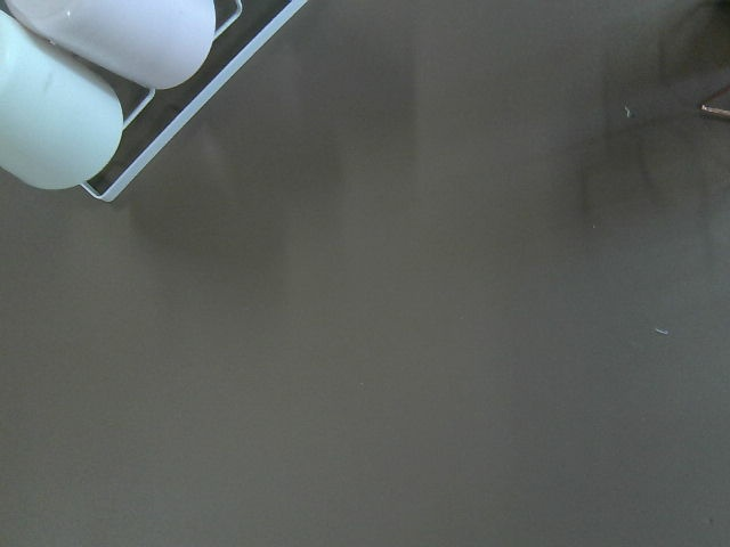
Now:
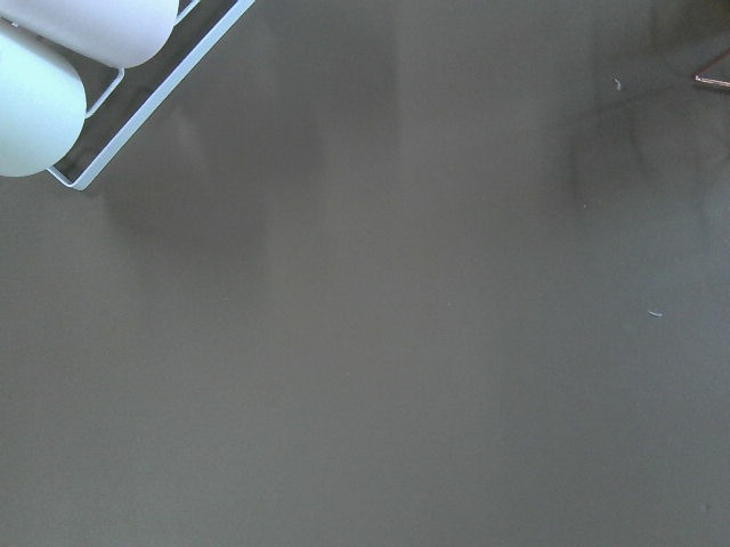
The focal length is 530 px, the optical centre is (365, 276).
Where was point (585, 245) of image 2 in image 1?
[594, 265]
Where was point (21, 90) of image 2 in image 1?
[65, 108]
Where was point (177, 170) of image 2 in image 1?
[202, 185]
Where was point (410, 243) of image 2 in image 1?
[424, 259]
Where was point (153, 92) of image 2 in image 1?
[181, 110]
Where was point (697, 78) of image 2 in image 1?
[704, 107]
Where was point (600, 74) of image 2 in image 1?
[610, 101]
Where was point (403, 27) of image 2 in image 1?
[421, 54]
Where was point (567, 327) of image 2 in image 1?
[576, 345]
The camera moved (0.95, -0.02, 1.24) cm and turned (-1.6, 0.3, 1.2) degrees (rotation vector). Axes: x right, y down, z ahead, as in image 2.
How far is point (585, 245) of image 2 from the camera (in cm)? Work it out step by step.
Same point in image 1: (594, 265)
Lens distortion: small
Without the rotation = (594, 265) rotated by (1.6, -0.3, -1.2) degrees = (591, 245)
Disparity in x = 591 − 585 = 6 px, too small to triangulate
Depth by eye ≈ 37.1 cm
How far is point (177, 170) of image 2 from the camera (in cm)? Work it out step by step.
Same point in image 1: (202, 185)
Lens distortion: small
Without the rotation = (202, 185) rotated by (1.6, -0.3, -1.2) degrees = (196, 173)
Disparity in x = 196 − 177 = 19 px
Pixels from centre = 196 − 365 = -169 px
Depth = (focal length × move right − pixels from centre × move ahead) / disparity = (530 × 0.95 − (-169) × 1.24) / 19 = (503.5 − (-209.56)) / 19 = 713.06 / 19 = 37.5 cm
